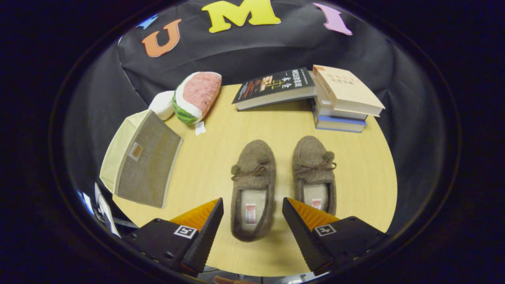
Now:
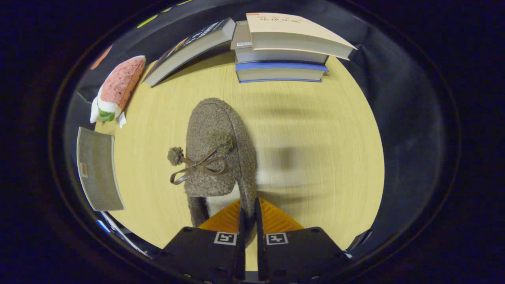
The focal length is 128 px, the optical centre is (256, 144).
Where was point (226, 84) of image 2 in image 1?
[307, 127]
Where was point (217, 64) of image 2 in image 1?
[297, 109]
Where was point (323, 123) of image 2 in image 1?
[361, 158]
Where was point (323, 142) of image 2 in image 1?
[361, 169]
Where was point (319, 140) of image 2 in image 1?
[359, 168]
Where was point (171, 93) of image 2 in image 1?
[261, 122]
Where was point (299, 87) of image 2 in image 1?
[349, 136]
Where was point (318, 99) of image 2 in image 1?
[358, 144]
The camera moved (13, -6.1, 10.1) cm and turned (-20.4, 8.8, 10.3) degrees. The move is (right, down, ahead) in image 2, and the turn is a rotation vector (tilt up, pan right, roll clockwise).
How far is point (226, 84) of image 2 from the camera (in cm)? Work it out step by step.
Match in image 1: (307, 127)
Lens distortion: too large to triangulate
Depth ~ 20.9 cm
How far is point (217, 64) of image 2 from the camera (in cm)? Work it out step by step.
Match in image 1: (297, 109)
Lens distortion: too large to triangulate
Depth ~ 22.1 cm
